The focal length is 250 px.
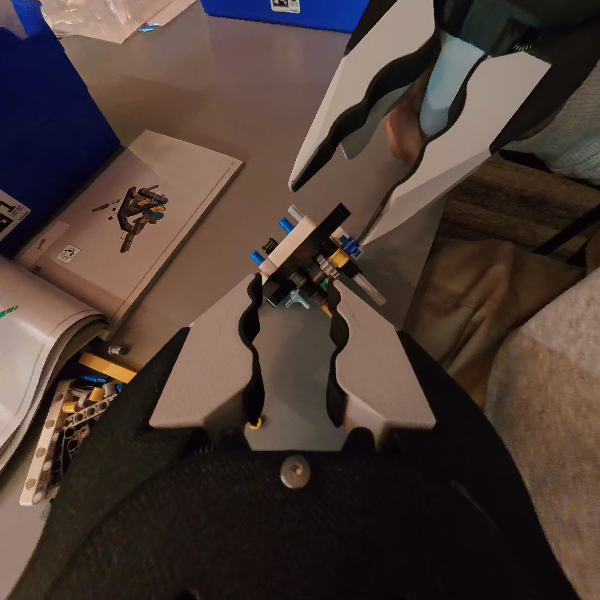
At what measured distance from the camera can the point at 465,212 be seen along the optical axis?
3.396ft

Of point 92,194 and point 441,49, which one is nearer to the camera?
point 441,49

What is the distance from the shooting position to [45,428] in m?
0.160

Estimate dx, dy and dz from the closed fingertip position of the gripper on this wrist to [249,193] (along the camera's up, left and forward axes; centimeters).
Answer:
(8.5, 4.7, 8.3)

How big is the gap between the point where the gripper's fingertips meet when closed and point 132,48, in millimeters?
449

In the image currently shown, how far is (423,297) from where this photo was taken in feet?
0.772

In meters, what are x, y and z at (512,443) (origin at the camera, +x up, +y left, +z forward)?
(-0.081, -0.121, 0.143)

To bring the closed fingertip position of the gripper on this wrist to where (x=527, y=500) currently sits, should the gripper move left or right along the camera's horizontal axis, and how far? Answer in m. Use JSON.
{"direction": "right", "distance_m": 0.045}

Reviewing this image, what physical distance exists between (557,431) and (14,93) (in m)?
0.410

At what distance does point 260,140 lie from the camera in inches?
10.33

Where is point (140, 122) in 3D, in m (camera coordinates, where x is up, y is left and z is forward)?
(0.202, 0.181, 0.286)

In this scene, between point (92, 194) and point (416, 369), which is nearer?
point (416, 369)

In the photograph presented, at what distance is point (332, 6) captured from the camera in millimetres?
306

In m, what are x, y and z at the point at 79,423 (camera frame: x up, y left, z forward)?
(-0.080, 0.143, 0.163)

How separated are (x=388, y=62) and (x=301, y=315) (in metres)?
0.146

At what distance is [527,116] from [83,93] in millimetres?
328

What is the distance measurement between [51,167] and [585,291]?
0.413 meters

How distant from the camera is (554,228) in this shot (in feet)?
3.215

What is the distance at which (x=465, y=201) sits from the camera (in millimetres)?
1058

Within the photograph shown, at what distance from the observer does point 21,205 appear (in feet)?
0.712

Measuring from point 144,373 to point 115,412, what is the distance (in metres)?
0.012

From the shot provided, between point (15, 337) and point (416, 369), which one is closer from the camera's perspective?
point (416, 369)

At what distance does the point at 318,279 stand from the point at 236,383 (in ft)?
0.263

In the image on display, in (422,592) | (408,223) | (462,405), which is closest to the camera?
(422,592)

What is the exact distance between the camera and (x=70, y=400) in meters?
0.170

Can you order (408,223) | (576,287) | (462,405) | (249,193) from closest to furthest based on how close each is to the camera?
(462,405) < (576,287) < (408,223) < (249,193)

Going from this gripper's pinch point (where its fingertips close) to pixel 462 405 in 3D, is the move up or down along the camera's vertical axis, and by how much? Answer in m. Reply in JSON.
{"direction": "down", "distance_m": 0.043}
